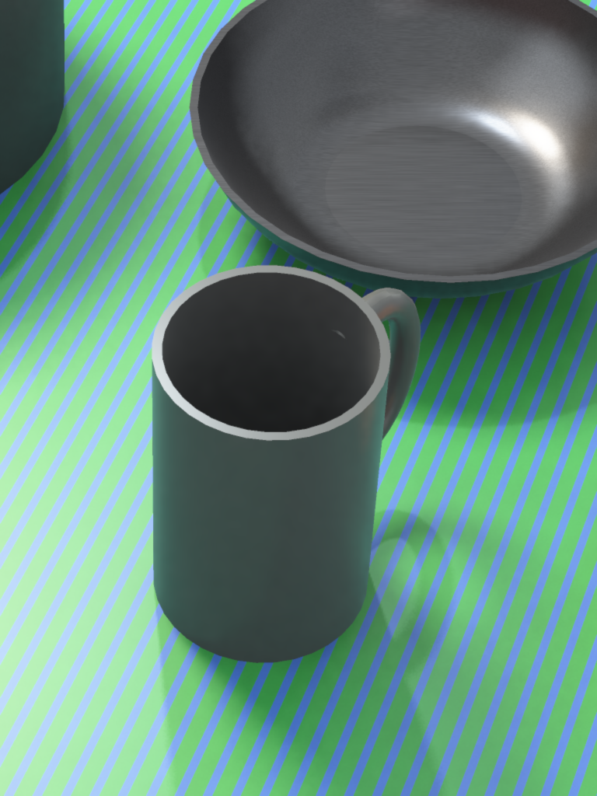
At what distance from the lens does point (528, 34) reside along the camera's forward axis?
94.1cm

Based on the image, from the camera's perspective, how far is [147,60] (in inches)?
38.03

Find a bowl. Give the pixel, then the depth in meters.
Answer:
(409,137), 0.936 meters

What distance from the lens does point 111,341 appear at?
86.3cm

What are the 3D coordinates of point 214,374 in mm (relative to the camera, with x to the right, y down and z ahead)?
(-27, -7, 763)

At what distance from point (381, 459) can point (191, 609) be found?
10.2 cm

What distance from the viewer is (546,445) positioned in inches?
33.01

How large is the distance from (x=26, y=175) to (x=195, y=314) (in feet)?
0.672

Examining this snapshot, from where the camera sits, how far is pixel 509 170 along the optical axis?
92.5cm

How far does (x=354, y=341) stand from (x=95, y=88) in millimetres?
256

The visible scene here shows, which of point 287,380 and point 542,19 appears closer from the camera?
point 287,380

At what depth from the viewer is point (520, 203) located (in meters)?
0.913

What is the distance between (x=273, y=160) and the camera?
2.998ft

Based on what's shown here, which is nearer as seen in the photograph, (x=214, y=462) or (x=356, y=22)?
(x=214, y=462)

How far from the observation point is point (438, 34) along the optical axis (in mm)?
949

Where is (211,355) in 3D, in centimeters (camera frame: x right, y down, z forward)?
(-2.7, -1.3, 75.6)

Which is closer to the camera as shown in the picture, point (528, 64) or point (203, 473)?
point (203, 473)

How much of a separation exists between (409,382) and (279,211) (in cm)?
12.7
